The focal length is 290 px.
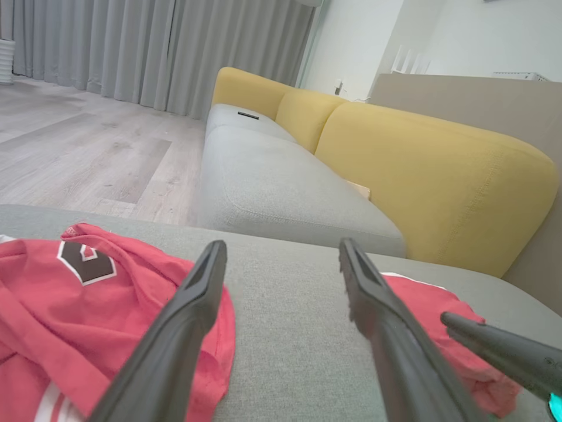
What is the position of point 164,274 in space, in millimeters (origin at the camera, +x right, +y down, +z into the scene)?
(-109, 59, 267)

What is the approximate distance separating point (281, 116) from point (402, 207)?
194.4 centimetres

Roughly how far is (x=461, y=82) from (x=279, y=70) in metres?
2.756

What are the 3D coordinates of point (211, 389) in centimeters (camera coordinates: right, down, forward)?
(-4.5, 11.5, 17.8)

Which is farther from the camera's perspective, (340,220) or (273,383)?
(340,220)

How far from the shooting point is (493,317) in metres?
0.430

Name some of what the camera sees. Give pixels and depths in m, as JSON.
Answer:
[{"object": "jersey", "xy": [23, 304], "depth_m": 0.178}, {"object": "yellow backrest", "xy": [432, 164], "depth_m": 0.860}]

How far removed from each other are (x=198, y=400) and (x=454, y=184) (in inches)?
32.12

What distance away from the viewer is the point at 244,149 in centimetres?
107.4

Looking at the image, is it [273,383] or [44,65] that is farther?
[44,65]

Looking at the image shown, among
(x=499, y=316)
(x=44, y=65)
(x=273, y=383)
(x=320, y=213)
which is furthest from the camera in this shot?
(x=44, y=65)

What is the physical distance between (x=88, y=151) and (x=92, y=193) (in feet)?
1.863

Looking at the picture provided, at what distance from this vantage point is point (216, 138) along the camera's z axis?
1.304 m

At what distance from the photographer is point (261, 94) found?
277.2 centimetres

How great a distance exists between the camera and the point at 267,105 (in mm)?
2808

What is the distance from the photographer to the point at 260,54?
345.8 centimetres

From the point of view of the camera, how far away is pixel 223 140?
121.4 cm

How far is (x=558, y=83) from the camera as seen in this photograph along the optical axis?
0.848 m
